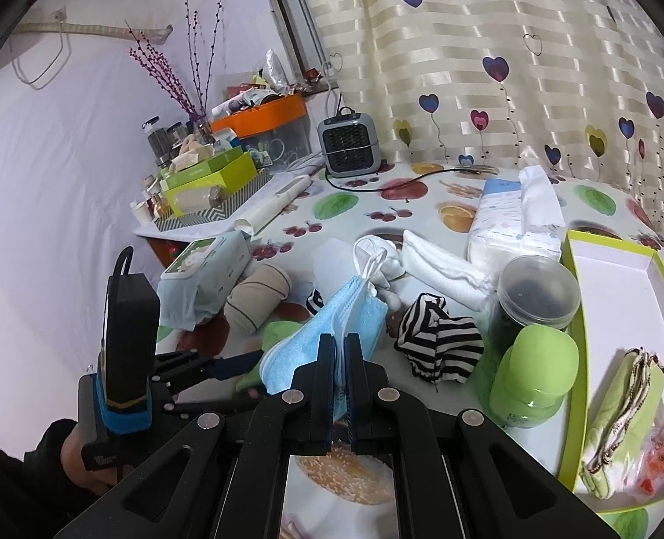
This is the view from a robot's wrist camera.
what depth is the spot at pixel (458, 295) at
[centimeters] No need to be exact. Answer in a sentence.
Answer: Seen from the camera, the spot at pixel (458, 295) lies at a depth of 23 cm.
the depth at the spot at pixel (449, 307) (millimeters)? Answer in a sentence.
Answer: Along the camera's viewing axis, the spot at pixel (449, 307) is 236 mm out.
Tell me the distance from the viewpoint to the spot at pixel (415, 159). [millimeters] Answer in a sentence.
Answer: From the viewpoint of this photo, the spot at pixel (415, 159) is 620 mm away.
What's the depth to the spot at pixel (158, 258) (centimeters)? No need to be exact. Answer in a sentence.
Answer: From where the picture was taken, the spot at pixel (158, 258) is about 102 cm away.
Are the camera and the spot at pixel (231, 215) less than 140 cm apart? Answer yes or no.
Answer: Yes.
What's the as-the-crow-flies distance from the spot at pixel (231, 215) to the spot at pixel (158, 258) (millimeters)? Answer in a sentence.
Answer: The Euclidean distance from the spot at pixel (231, 215) to the spot at pixel (158, 258) measures 686 mm.
